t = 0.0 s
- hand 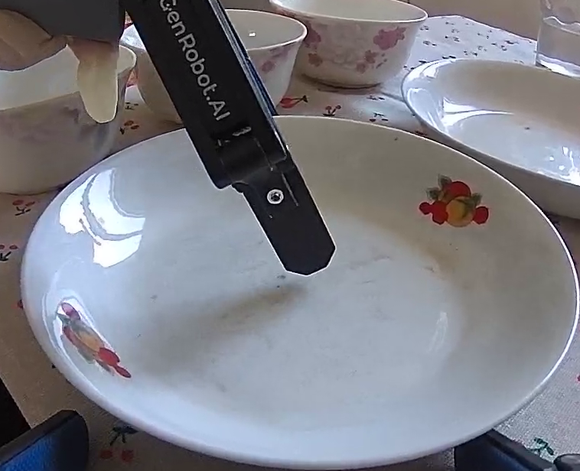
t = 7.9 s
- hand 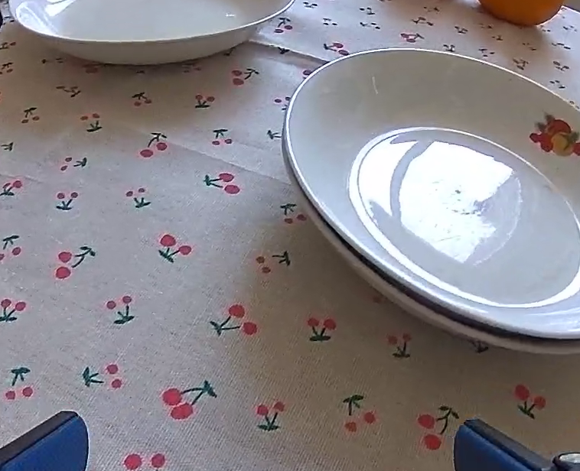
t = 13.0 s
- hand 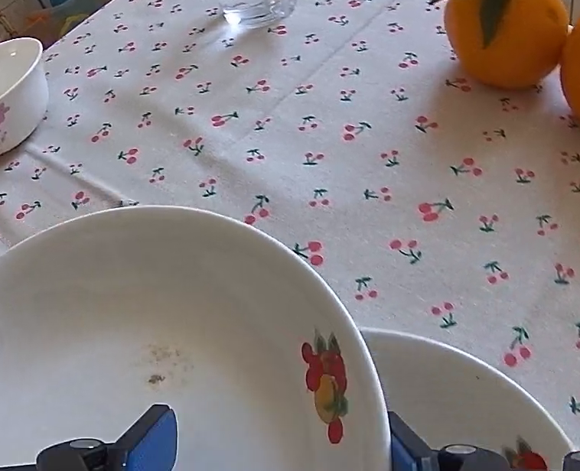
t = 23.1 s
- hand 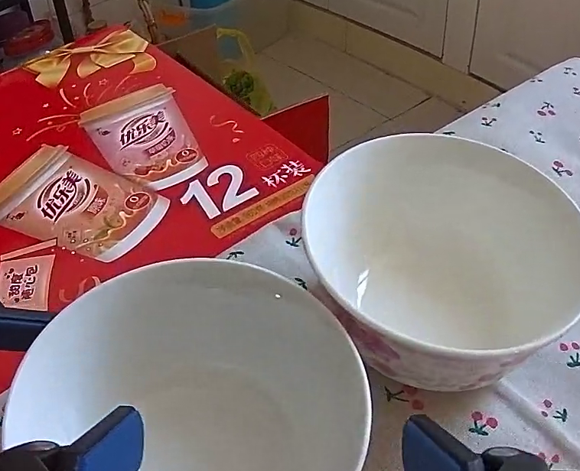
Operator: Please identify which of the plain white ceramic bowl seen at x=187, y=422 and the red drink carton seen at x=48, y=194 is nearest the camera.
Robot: plain white ceramic bowl
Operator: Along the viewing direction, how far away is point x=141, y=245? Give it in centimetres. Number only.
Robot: 30.6
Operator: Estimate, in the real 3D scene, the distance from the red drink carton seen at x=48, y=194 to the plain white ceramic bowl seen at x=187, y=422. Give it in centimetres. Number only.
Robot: 22.0
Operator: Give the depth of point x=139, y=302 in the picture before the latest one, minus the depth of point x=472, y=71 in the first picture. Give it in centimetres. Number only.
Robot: -17.6
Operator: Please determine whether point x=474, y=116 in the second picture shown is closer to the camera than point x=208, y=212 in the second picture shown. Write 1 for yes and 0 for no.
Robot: 0
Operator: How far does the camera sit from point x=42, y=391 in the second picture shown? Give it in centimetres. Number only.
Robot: 17.6
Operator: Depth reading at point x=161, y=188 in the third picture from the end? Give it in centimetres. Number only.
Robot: 24.8
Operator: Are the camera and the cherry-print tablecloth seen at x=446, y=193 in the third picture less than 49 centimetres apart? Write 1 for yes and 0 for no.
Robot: 1
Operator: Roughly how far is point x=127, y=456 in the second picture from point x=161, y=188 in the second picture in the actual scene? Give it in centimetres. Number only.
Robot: 12.3
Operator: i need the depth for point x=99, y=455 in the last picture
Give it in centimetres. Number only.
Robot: 10.1
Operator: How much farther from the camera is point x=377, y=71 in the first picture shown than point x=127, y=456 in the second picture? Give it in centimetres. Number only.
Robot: 20.2
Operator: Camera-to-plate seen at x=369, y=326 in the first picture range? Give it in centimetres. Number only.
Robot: 19.0
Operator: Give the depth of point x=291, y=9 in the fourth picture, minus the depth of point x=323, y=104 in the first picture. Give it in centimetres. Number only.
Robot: 125.4
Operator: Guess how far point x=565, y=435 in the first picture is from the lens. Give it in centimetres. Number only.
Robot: 15.5
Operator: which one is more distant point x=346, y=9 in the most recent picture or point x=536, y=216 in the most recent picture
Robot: point x=346, y=9 in the most recent picture
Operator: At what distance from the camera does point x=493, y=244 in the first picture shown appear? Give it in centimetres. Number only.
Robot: 20.6
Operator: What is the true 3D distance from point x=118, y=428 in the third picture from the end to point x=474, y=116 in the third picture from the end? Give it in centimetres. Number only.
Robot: 23.7
